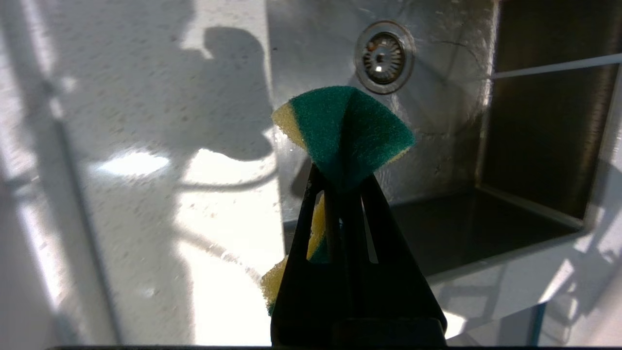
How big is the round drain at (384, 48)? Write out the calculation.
Physical size ≈ 12.1 cm
Edges: (376, 93), (390, 22)
Apparent size = √((390 - 376)² + (93 - 22)²) = 72 px
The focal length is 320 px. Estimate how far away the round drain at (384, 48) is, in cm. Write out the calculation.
Depth = focal length · physical size / apparent size = 320 · 12.1 / 72 = 53.8 cm
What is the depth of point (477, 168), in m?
0.68
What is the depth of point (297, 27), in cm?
48.0
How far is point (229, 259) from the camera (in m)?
0.30
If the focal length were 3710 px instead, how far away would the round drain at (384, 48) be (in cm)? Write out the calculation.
Depth = focal length · physical size / apparent size = 3710 · 12.1 / 72 = 623.5 cm
